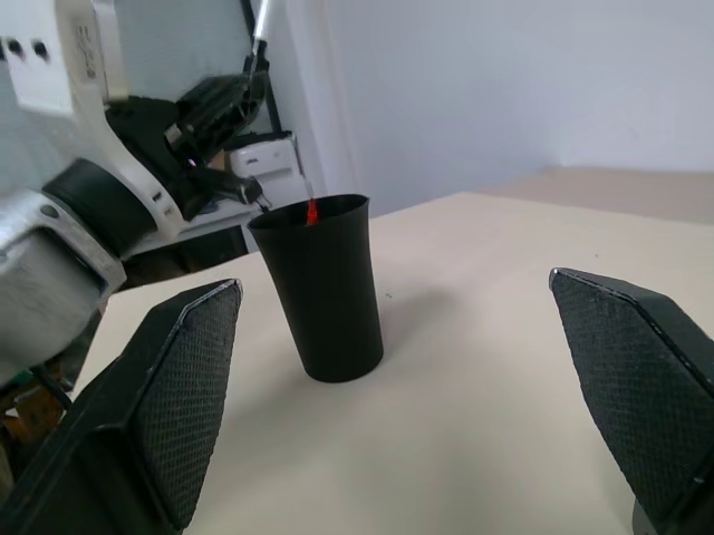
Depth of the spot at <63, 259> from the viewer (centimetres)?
18.8 centimetres
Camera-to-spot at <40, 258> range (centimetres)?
17.8 centimetres
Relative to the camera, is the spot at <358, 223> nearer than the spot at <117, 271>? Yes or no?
No
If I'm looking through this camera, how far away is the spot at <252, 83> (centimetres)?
23.4 centimetres
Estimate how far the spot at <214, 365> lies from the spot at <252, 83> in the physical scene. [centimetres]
19.3 centimetres
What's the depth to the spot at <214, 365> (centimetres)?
8.2 centimetres
